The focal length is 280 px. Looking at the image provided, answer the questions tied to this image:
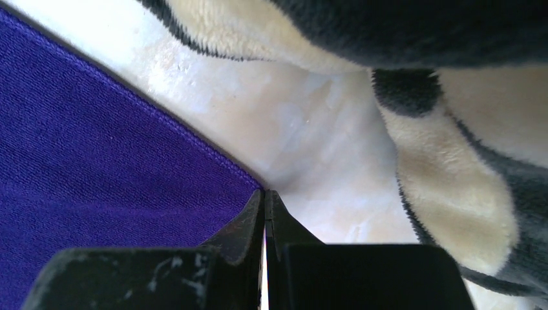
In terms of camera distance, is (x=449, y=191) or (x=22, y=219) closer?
(x=449, y=191)

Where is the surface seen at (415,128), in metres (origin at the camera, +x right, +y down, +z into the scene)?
(0.044, -0.009, 0.086)

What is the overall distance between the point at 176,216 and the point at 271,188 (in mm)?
54

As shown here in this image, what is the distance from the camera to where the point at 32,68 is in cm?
12.0

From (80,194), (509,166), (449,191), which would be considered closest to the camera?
(509,166)

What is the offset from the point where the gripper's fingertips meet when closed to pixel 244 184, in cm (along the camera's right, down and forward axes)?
(-1.2, -0.6, -0.1)

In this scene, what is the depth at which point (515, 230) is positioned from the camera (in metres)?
0.079

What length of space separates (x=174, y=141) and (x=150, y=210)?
0.041 meters

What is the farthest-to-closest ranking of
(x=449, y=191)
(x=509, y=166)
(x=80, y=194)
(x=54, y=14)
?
(x=80, y=194) → (x=54, y=14) → (x=449, y=191) → (x=509, y=166)

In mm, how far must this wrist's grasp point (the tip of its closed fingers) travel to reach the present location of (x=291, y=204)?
17

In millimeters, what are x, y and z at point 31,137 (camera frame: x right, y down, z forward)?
(-114, -9, 130)

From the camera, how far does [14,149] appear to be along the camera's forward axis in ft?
0.430

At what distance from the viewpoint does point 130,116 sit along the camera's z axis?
0.430 feet

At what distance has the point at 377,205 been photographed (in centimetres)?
16.3

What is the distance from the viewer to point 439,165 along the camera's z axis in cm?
8.6

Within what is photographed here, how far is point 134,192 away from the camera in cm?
14.4

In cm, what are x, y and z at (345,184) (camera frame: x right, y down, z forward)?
(4.0, 1.5, 15.6)

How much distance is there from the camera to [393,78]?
0.081 metres

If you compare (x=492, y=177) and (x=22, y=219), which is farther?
(x=22, y=219)

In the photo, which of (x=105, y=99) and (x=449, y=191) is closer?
(x=449, y=191)

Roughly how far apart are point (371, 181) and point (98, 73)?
147mm

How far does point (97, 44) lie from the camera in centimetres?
12.0

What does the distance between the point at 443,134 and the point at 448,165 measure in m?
0.011

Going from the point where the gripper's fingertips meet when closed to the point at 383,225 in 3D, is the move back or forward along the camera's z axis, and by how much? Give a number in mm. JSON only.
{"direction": "forward", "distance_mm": 20}

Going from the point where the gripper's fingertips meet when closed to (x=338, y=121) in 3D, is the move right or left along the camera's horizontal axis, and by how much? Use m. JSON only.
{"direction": "right", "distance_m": 0.037}

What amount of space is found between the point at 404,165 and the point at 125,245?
14.8 centimetres

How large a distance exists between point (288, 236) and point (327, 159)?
7.3 cm
